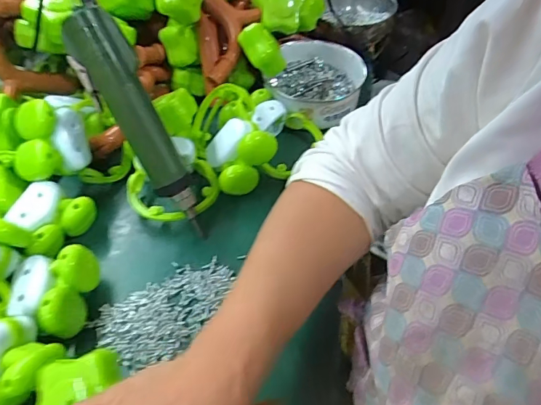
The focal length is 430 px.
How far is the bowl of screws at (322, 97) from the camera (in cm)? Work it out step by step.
Edge pixels: (280, 46), (365, 80)
Real size ≈ 13.0 cm
Apparent size = √((365 - 280)² + (80 - 46)²) = 92 px
Distance from the camera = focal length · real size / apparent size = 430 · 13.0 / 92 = 60.8 cm
